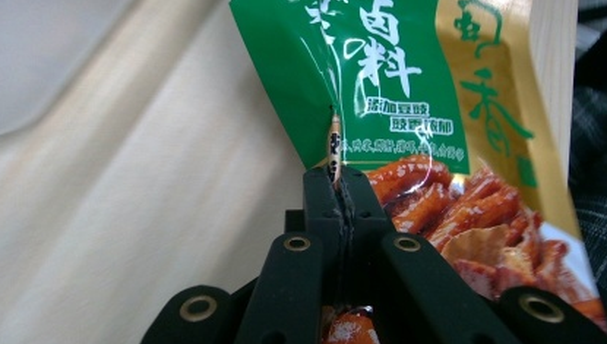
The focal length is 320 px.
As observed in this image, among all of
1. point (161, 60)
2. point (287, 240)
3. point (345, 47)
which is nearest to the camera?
point (287, 240)

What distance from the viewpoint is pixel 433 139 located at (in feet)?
0.419

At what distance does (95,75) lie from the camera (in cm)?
13.3

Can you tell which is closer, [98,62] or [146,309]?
[146,309]

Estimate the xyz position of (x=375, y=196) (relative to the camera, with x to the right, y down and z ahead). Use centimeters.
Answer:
(1.9, 0.7, 8.6)

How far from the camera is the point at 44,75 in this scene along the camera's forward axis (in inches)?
5.00

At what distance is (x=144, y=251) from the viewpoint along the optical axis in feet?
0.374

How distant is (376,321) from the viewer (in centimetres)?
7.6

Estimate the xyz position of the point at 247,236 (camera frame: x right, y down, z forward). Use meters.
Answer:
(-0.021, 0.025, 0.121)

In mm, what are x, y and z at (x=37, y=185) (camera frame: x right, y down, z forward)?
(-97, 5, 115)

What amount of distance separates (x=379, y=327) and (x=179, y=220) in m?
0.081

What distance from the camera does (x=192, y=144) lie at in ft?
0.426

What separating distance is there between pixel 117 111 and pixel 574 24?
256 mm

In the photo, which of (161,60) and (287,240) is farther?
(161,60)

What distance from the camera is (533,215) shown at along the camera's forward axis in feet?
0.414

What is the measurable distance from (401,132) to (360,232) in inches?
1.92

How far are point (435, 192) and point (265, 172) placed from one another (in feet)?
0.213

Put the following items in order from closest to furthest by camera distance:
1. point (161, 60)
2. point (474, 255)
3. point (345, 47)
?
point (474, 255) < point (345, 47) < point (161, 60)

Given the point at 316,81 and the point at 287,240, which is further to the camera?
the point at 316,81

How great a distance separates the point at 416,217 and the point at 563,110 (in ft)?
0.433

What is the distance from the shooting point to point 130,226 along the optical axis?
11.6cm

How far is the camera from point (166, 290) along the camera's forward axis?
111 mm

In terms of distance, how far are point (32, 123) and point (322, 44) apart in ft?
0.376
